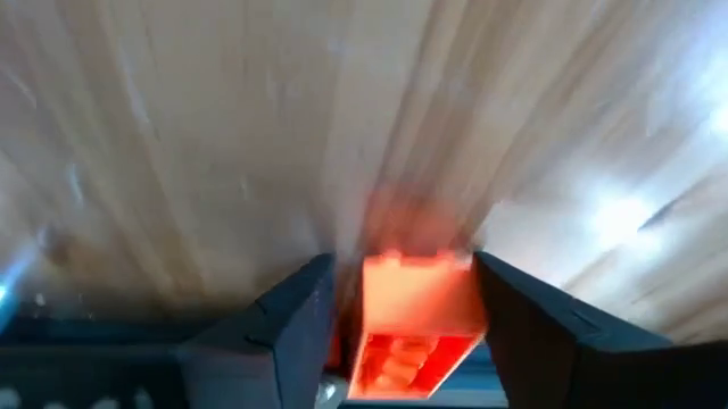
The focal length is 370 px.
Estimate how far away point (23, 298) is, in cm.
12.0
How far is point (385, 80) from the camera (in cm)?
6.6
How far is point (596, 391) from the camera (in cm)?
5.6
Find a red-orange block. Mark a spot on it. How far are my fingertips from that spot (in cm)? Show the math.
Where the fingertips would meet: pixel (405, 268), depth ~ 10.9 cm
Red-orange block: pixel (414, 318), depth ~ 9.2 cm
Forward = object depth - fingertip depth = 9.2 - 10.9 = -1.7 cm
Right of the fingertips ~ 0.1 cm
Down from the fingertips ~ 1.0 cm
Distance = sqrt(forward**2 + right**2 + down**2) = sqrt((-1.7)**2 + 0.1**2 + 1.0**2) = 2.0 cm
